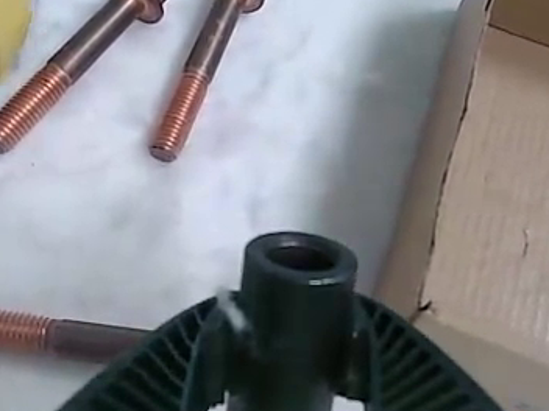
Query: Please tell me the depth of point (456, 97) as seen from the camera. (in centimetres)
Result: 19.9 centimetres
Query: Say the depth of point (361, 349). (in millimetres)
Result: 119 millimetres
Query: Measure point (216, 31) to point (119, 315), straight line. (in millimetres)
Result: 98 millimetres
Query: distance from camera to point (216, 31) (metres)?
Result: 0.234 metres
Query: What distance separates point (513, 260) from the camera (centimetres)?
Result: 21.9 centimetres
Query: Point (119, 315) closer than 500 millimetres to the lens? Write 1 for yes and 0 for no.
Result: 1
